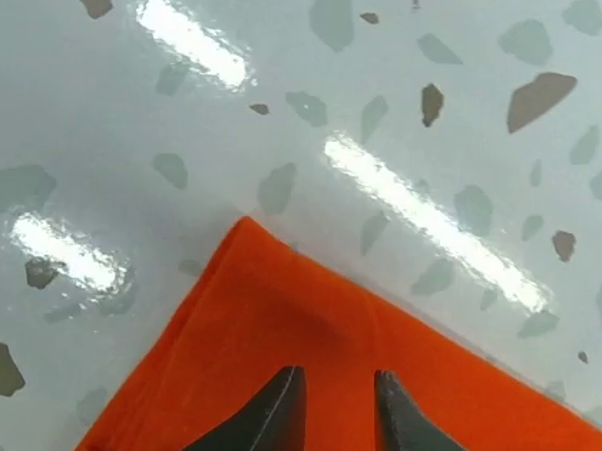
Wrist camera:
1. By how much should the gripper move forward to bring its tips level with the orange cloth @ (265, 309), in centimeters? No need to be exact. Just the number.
3
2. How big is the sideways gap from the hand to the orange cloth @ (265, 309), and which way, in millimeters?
left 24
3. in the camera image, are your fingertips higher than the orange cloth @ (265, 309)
no
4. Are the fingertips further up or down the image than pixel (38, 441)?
up
